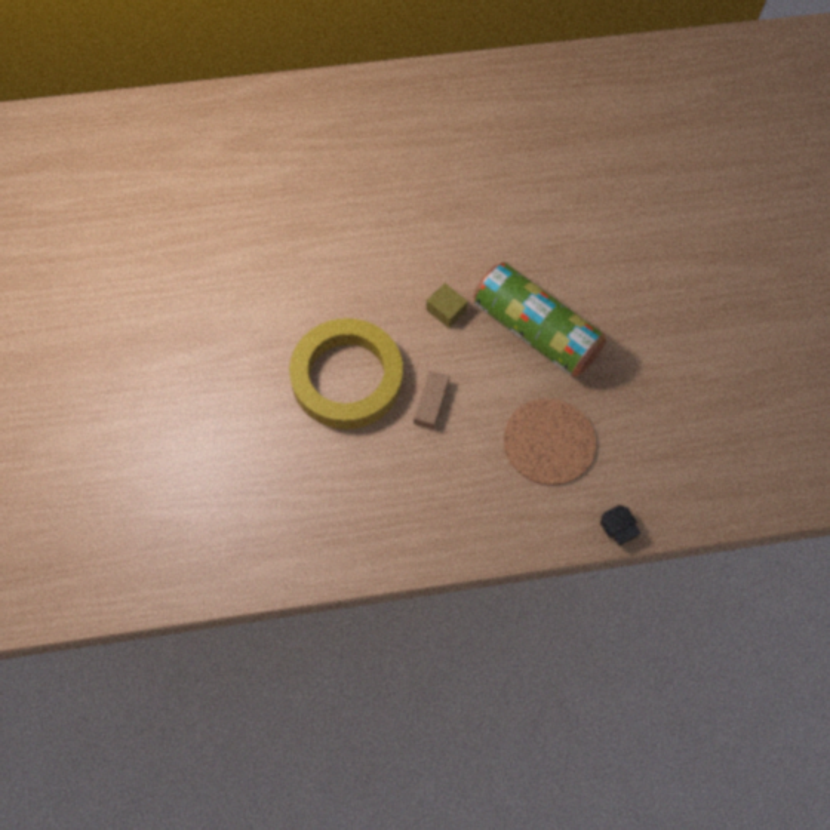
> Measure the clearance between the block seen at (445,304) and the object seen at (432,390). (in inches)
2 inches
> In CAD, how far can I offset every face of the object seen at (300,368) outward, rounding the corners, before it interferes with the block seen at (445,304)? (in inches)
2 inches
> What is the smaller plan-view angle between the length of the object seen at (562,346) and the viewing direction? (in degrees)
52°
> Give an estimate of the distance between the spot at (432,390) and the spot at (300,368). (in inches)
5 inches
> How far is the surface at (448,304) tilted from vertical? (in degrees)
89°
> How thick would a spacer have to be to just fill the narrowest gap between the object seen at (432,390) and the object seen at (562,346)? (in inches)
3 inches
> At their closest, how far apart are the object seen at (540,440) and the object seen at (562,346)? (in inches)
1 inch
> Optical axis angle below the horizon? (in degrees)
67°
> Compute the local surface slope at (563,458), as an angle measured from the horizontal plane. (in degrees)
0°
